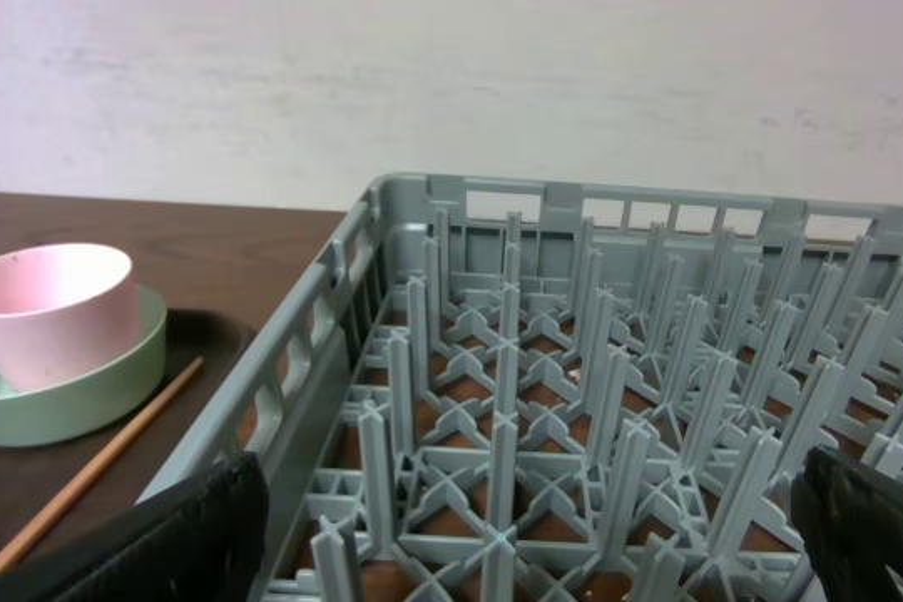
the mint-green bowl at 42,417 approach depth from the gripper tips: 154 millimetres.
sideways alignment to the mint-green bowl at 42,417: Left 249 millimetres.
